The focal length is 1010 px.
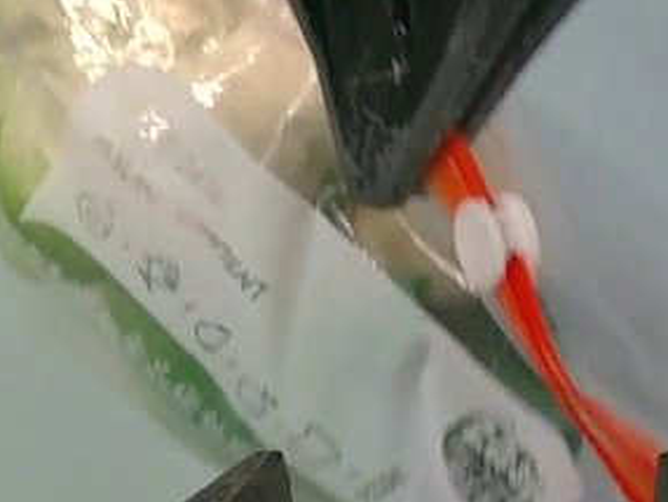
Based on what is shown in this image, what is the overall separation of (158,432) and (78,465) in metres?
0.032

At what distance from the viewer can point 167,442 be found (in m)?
0.402

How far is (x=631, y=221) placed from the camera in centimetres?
50.9

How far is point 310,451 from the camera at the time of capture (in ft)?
0.691

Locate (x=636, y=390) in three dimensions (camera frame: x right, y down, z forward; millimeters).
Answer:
(158, 72, 507)

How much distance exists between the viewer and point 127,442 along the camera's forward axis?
396 millimetres

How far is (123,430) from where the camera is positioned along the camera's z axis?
396mm

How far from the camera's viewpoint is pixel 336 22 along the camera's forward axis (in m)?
0.182

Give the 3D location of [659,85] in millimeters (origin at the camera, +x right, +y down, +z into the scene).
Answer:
(171, -86, 520)

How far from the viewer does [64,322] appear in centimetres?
38.8

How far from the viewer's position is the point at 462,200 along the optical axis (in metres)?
0.182

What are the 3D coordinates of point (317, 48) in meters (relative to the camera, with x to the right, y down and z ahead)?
(-0.002, -0.035, 0.185)

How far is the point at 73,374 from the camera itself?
38.9 centimetres
